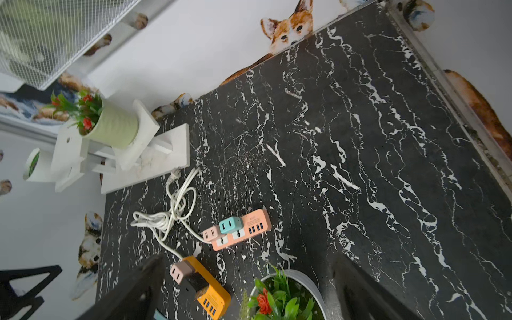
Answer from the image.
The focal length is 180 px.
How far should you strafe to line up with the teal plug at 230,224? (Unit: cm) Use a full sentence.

Laterally, the teal plug at 230,224 lies away from the gripper tips by 4.5 cm to the left.

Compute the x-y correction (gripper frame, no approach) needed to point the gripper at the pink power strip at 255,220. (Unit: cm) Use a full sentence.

To line the gripper up with the pink power strip at 255,220 in its own frame, it should move 1.2 cm to the right and 22.4 cm down.

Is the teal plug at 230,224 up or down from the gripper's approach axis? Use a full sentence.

In the tool frame, the vertical direction toward the teal plug at 230,224 is down.

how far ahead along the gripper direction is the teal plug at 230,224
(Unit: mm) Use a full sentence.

To be level with the teal plug at 230,224, the gripper must still advance 244 mm.

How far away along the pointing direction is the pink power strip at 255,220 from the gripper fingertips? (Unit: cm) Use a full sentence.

The forward offset of the pink power strip at 255,220 from the gripper's fingertips along the tool axis is 26.7 cm.

